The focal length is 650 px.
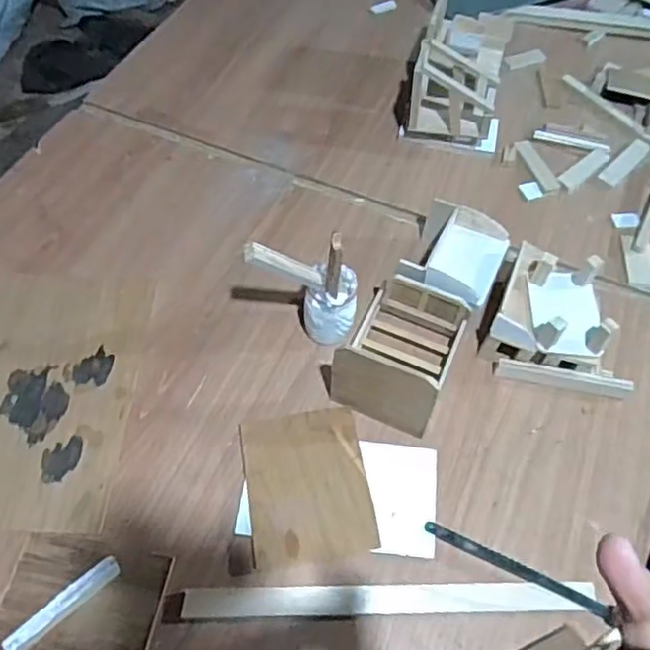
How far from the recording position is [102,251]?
0.905 m

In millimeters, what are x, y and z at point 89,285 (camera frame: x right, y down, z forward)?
(-312, -52, 857)

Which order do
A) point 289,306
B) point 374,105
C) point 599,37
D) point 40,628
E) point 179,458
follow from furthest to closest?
point 599,37
point 374,105
point 289,306
point 179,458
point 40,628

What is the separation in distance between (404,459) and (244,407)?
0.200 m

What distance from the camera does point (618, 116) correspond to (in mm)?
1074

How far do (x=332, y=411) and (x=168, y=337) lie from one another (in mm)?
233

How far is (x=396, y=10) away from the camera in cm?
124.0

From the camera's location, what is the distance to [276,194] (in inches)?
38.43

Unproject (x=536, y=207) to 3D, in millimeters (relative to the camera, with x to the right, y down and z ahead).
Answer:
(319, -176, 973)

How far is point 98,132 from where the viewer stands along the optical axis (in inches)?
40.06

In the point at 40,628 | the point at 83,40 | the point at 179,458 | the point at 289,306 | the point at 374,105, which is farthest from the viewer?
the point at 83,40

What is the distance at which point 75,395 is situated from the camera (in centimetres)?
77.0

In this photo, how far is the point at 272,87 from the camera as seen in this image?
3.605 ft

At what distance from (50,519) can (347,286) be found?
414 millimetres

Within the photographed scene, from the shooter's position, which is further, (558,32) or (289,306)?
(558,32)

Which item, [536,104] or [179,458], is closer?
[179,458]

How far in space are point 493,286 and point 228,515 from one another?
43.8cm

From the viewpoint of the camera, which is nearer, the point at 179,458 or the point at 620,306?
the point at 179,458

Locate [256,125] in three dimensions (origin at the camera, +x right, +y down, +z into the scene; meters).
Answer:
(-0.110, -0.320, 1.040)

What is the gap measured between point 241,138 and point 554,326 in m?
0.570

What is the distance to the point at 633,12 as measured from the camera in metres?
1.239

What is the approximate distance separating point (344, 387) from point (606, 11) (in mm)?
989

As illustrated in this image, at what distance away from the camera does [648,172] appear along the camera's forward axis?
1001 mm
